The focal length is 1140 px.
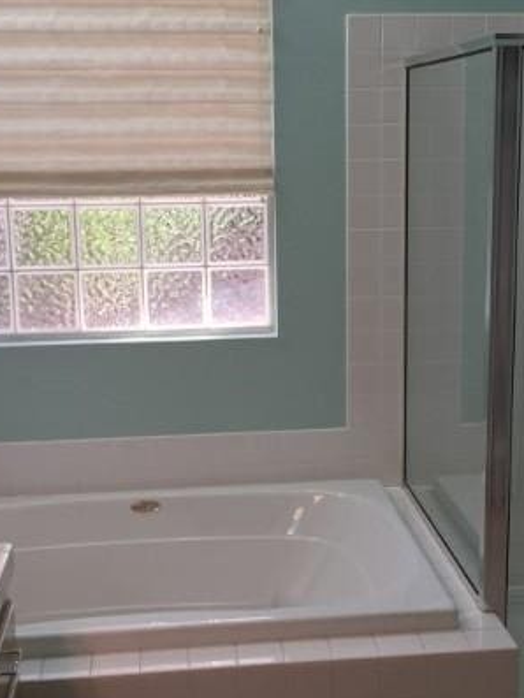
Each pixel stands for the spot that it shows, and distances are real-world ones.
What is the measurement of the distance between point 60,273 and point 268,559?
104 centimetres

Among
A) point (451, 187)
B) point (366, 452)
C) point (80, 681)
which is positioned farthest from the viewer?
point (366, 452)

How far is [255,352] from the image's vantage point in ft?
11.3

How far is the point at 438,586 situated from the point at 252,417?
3.19 feet

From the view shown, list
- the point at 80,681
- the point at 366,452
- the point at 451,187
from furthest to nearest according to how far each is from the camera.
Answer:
the point at 366,452 → the point at 451,187 → the point at 80,681

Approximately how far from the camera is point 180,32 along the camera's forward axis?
3250 millimetres

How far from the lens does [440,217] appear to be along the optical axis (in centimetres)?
307

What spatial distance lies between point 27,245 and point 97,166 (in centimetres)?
32

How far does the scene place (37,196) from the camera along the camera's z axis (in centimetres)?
328

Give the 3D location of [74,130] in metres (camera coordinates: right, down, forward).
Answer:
(-0.53, -0.62, 3.26)

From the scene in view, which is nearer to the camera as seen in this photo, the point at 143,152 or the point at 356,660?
the point at 356,660

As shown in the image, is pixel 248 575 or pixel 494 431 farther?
pixel 248 575

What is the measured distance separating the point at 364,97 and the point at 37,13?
95cm

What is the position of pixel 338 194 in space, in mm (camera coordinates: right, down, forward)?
(228, -459, 3387)

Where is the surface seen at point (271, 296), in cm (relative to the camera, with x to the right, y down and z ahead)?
(3, -16, 346)

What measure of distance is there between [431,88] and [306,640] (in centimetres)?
151

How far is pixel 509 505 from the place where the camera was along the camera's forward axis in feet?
8.89

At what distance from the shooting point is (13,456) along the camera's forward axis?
3419 millimetres

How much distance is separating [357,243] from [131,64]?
0.83 metres

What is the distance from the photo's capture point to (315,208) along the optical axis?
3.39 meters

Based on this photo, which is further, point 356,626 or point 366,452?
point 366,452

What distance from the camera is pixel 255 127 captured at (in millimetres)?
3317

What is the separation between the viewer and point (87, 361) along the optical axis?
3401mm
